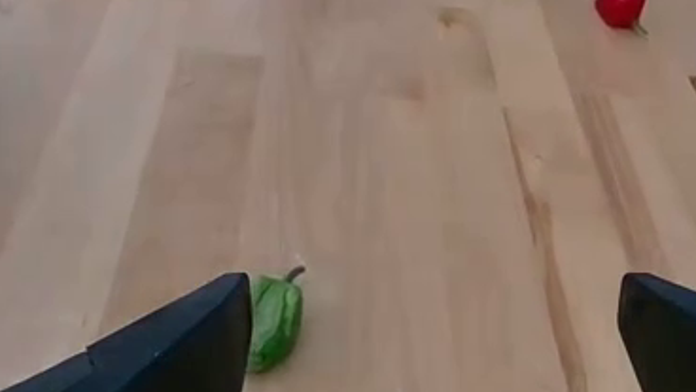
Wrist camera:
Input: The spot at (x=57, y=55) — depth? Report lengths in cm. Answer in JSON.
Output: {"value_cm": 33.7}
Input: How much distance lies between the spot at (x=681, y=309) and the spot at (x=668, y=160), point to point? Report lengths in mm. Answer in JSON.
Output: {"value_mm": 297}
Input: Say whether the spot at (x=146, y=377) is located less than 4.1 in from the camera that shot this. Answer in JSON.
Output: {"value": true}
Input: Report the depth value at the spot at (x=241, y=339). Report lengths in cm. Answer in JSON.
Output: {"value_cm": 10.2}
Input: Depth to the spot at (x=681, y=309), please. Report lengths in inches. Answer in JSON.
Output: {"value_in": 3.3}
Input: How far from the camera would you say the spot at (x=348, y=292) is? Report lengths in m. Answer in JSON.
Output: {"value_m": 0.262}
